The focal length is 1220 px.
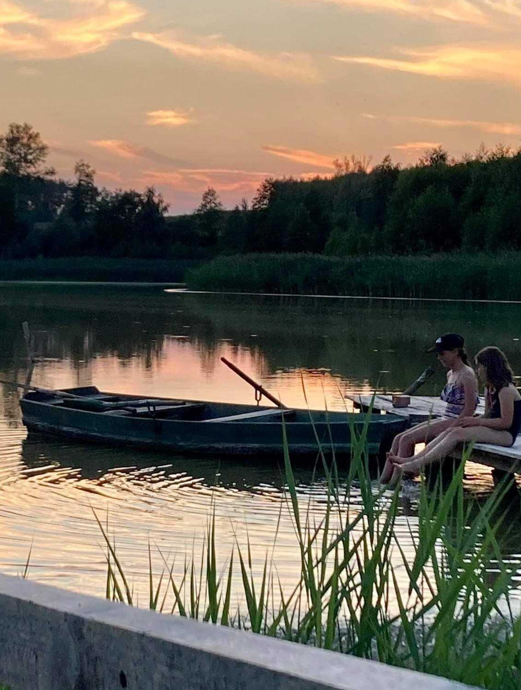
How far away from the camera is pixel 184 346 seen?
1096 inches

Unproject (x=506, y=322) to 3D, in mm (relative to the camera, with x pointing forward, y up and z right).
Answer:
(35287, 640, 7088)

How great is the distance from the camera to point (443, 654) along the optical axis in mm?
2871

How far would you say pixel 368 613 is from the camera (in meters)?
3.16

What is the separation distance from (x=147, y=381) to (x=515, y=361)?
25.5ft

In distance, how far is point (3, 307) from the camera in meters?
44.9

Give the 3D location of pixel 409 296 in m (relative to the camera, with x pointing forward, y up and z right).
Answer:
(46.11, 1.83, 5.61)

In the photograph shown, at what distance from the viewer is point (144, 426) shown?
13414 mm

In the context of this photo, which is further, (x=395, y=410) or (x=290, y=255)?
(x=290, y=255)

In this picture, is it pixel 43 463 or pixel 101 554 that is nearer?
pixel 101 554

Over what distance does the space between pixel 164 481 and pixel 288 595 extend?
4.79 metres

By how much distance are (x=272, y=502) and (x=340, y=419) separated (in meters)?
2.04

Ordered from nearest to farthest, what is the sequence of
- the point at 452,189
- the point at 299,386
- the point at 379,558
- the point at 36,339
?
the point at 379,558 → the point at 299,386 → the point at 36,339 → the point at 452,189

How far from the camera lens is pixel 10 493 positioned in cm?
1108

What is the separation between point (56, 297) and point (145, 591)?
5074cm

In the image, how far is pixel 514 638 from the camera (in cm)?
281

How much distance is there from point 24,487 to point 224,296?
1681 inches

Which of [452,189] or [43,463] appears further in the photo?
[452,189]

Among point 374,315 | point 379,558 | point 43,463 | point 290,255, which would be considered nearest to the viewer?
point 379,558

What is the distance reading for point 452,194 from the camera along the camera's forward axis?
76.6 m

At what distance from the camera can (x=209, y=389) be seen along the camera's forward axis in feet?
65.9

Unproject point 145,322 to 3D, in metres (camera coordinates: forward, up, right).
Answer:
(36.81, 0.67, -3.46)

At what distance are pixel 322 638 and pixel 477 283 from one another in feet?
137
